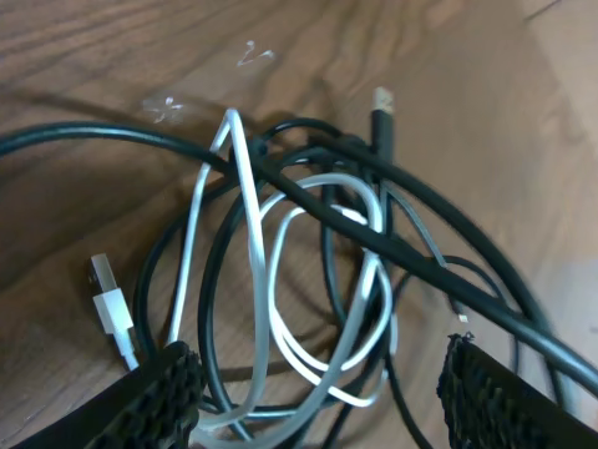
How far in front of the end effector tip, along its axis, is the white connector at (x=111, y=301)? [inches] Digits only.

1.4

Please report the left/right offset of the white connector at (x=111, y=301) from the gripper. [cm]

left: 6.9

